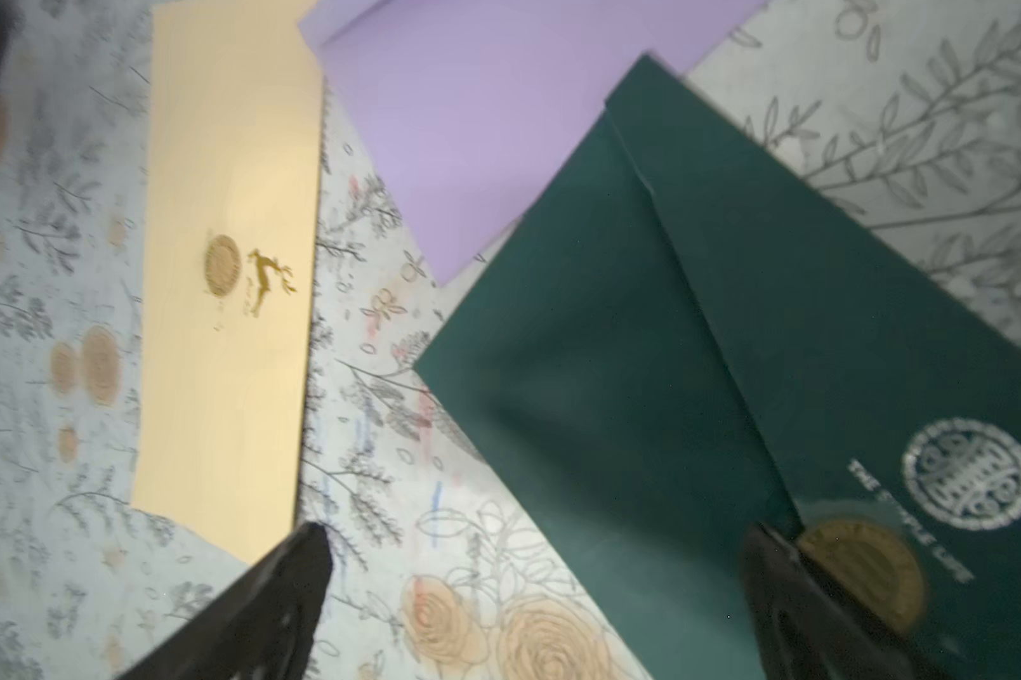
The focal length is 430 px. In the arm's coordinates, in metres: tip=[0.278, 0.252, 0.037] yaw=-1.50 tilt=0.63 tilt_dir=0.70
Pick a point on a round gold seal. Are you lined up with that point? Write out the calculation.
Round gold seal: at (864, 552)
Going straight down, the gripper lands at: (575, 499)
Gap right in the picture ≈ 0.066 m
Gap up in the picture ≈ 0.000 m
Picture right, in the arm's axes = (cos(yaw), sin(yaw)) = (cos(-1.50), sin(-1.50)) = (0.071, -0.997)
Picture up, in the arm's axes = (-sin(yaw), cos(yaw)) = (0.997, 0.071)
Move = gap right × picture right + gap up × picture up = 0.066 × (0.071, -0.997) + 0.000 × (0.997, 0.071) = (0.005, -0.066) m
Target = tip + move = (0.278, 0.252) + (0.005, -0.066) = (0.283, 0.186) m
Distance to move = √(0.005² + (-0.066)²) = 0.066 m
Lined up (within 0.02 m)? 0.066 ≥ 0.02, so no
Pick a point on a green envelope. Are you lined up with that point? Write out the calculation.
Green envelope: at (695, 362)
Going straight down, the gripper lands at: (575, 499)
Gap right in the picture ≈ 0.032 m
Gap up in the picture ≈ 0.038 m
Picture right, in the arm's axes = (cos(yaw), sin(yaw)) = (cos(-1.50), sin(-1.50)) = (0.071, -0.997)
Picture up, in the arm's axes = (-sin(yaw), cos(yaw)) = (0.997, 0.071)
Move = gap right × picture right + gap up × picture up = 0.032 × (0.071, -0.997) + 0.038 × (0.997, 0.071) = (0.040, -0.029) m
Target = tip + move = (0.278, 0.252) + (0.040, -0.029) = (0.318, 0.223) m
Distance to move = √(0.040² + (-0.029)²) = 0.049 m
Lined up (within 0.02 m)? 0.049 ≥ 0.02, so no
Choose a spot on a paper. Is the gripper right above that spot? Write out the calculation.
Paper: at (233, 148)
Going straight down, the gripper lands at: (575, 499)
Gap right in the picture ≈ -0.148 m
Gap up in the picture ≈ 0.112 m
Picture right, in the arm's axes = (cos(yaw), sin(yaw)) = (cos(-1.50), sin(-1.50)) = (0.071, -0.997)
Picture up, in the arm's axes = (-sin(yaw), cos(yaw)) = (0.997, 0.071)
Move = gap right × picture right + gap up × picture up = -0.148 × (0.071, -0.997) + 0.112 × (0.997, 0.071) = (0.101, 0.156) m
Target = tip + move = (0.278, 0.252) + (0.101, 0.156) = (0.379, 0.408) m
Distance to move = √(0.101² + 0.156²) = 0.186 m
Lined up (within 0.02 m)? 0.186 ≥ 0.02, so no
